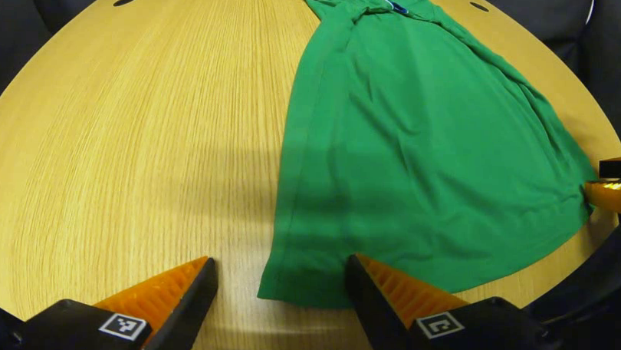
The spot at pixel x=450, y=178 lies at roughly 0.172 m from the camera.
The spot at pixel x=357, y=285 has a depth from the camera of 0.118 m.
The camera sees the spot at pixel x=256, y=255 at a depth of 0.139 m.
